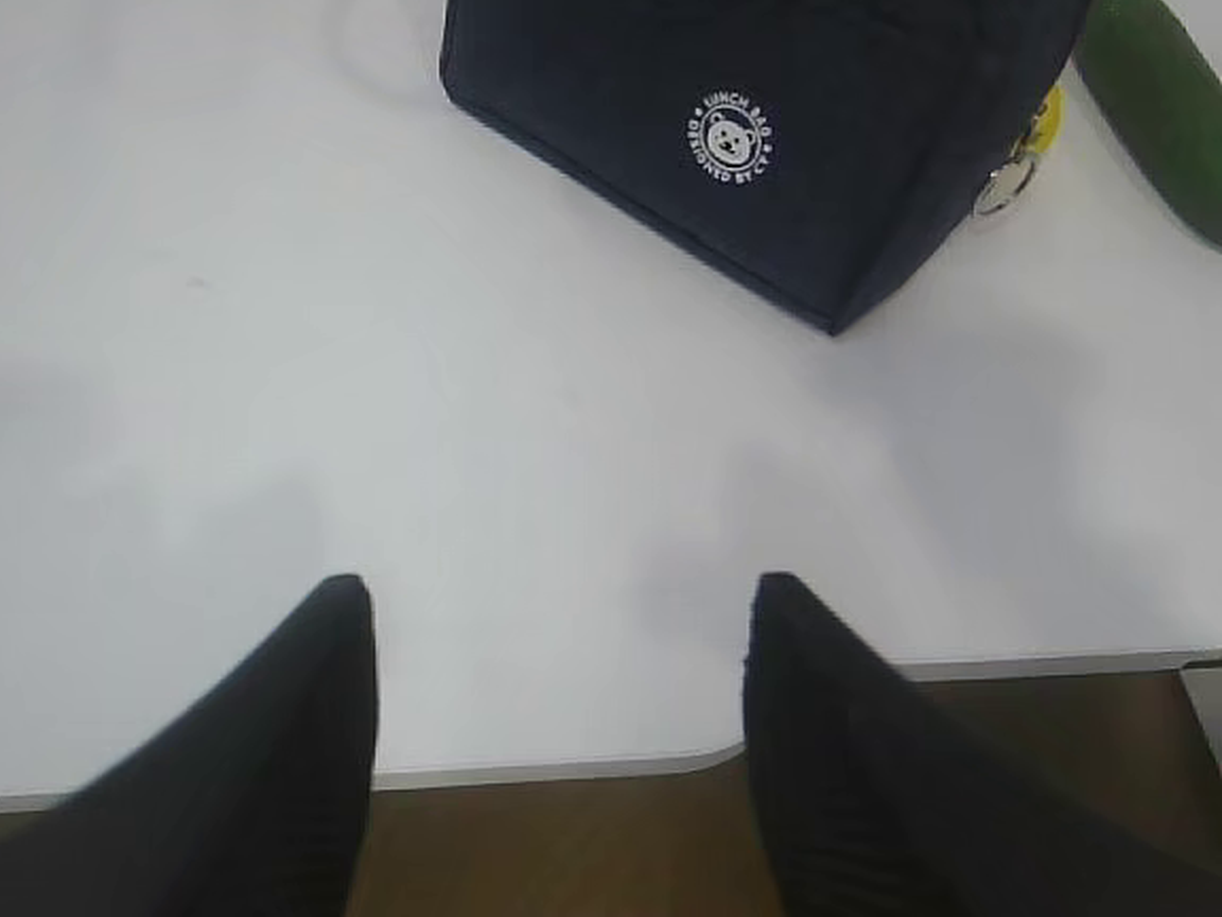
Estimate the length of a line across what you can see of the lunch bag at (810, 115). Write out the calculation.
Real size ≈ 21.3 cm
Edge pixels: (476, 115), (1032, 115)
Size in pixels = 1032 - 476 = 556 px
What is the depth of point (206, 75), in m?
0.444
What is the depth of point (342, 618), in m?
0.105
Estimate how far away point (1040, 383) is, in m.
0.383
